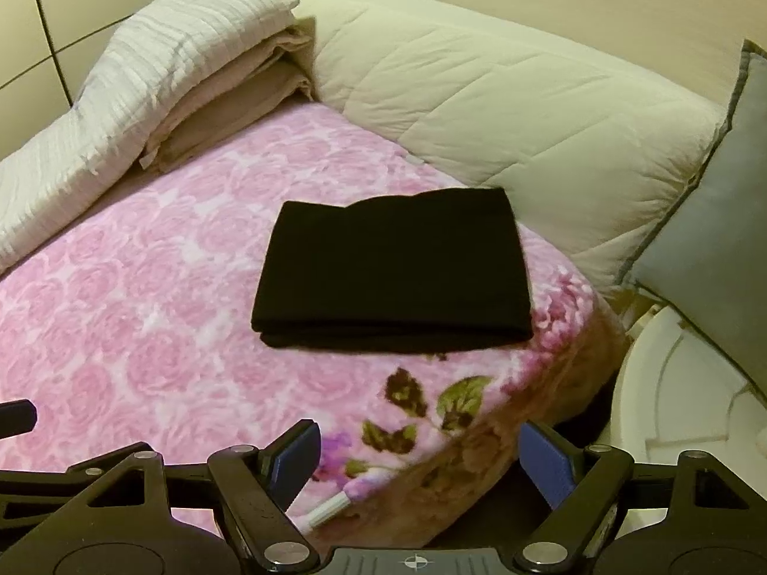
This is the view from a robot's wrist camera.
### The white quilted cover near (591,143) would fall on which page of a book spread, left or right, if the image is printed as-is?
Right

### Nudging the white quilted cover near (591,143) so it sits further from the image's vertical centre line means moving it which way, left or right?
Right

